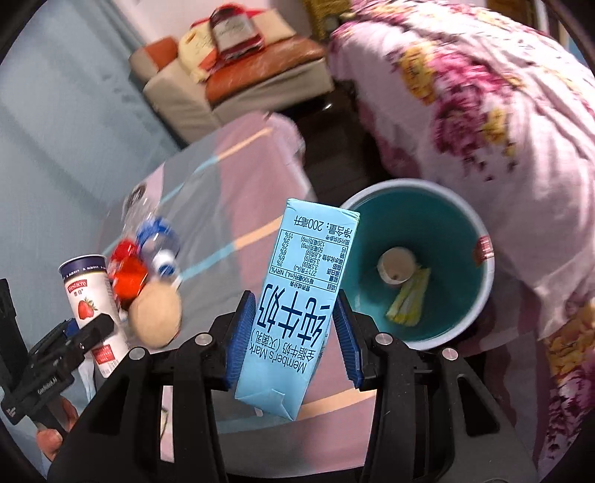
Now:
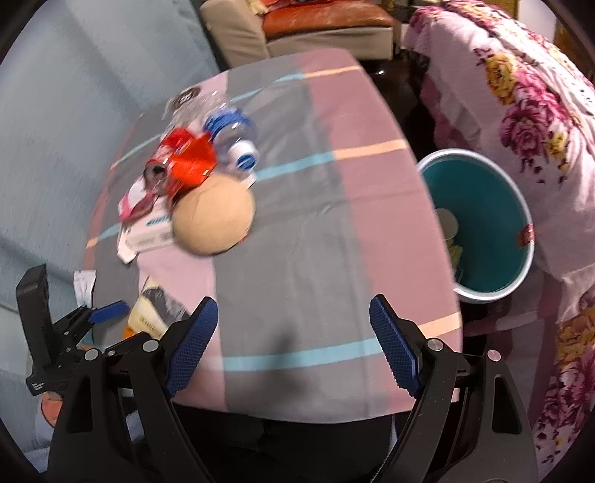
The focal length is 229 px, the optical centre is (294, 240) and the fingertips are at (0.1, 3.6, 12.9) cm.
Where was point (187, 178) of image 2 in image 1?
[127, 292]
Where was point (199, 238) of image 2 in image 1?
[145, 339]
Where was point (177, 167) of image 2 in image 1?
[119, 283]
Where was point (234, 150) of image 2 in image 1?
[155, 262]
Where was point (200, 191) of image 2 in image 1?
[138, 301]
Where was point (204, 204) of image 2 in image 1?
[141, 312]
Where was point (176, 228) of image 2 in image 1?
[131, 331]
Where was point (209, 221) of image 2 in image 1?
[147, 325]
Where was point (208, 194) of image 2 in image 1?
[143, 302]
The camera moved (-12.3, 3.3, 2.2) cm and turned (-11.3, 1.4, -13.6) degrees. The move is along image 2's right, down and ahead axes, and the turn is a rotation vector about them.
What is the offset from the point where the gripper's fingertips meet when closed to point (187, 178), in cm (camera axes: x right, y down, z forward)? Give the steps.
Same point in image 1: (127, 292)
Lens distortion: too large to triangulate
Depth ≈ 21.8 cm
Right of the camera ≈ -11.3 cm
Down from the camera ≈ -6.5 cm
From the fingertips = (right, down, depth) - fingertips = (-11.3, -6.5, 21.8) - (0.1, 3.6, 12.9) = (-11.4, -10.1, 8.9) cm
Between the fingers? no
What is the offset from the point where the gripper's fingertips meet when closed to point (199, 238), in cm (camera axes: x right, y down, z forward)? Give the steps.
Same point in image 1: (145, 339)
Lens distortion: too large to triangulate
Depth ≈ 22.1 cm
Right of the camera ≈ -9.7 cm
Down from the camera ≈ -0.2 cm
From the fingertips = (right, down, depth) - fingertips = (-9.7, -0.2, 22.1) - (0.1, 3.6, 12.9) = (-9.8, -3.8, 9.2) cm
Between the fingers? no
